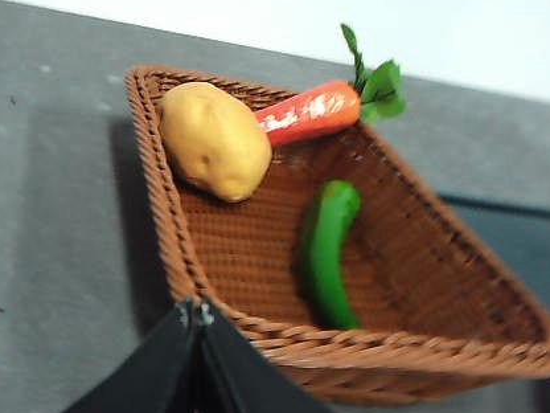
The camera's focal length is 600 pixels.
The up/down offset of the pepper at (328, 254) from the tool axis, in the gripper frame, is 0.079m down.
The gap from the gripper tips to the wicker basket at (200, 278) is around 0.112m.
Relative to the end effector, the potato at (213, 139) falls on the right.
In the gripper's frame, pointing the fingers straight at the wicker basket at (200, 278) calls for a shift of 0.002m to the right and 0.045m down.
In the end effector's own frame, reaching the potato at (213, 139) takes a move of 0.011m to the right, 0.026m down and 0.253m forward.
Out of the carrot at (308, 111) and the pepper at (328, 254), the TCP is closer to the pepper.
